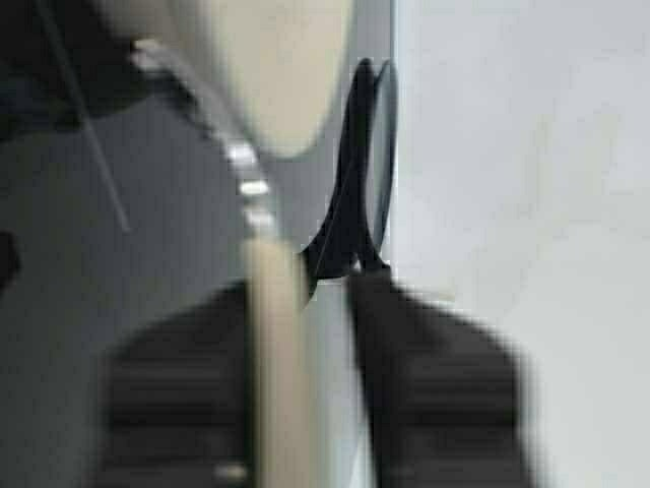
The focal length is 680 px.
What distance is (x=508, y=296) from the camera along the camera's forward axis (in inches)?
37.84

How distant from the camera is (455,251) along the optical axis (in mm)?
925

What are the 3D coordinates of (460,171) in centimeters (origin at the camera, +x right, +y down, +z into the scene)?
(16.5, -11.5, 83.4)

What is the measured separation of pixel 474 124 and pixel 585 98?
12.2 cm

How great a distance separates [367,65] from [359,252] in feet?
0.504

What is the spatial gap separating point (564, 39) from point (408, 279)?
0.392 metres

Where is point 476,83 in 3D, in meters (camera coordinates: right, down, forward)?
(0.167, -0.202, 0.755)

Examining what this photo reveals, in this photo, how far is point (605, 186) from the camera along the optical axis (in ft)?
2.644

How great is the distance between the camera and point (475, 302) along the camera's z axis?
982 mm

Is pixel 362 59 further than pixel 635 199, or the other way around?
pixel 635 199

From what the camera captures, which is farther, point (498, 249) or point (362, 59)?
point (498, 249)

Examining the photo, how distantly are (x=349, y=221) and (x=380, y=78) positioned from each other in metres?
0.130

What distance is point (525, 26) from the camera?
2.304ft

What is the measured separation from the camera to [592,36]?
0.696 metres

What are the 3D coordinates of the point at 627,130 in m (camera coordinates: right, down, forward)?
(0.335, -0.149, 0.753)

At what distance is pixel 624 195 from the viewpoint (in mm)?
810

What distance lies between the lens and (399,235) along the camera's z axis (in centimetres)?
92.2

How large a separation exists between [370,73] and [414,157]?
0.300m

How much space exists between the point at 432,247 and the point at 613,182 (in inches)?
9.62

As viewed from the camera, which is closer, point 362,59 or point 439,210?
point 362,59

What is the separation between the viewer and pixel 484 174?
2.721 ft
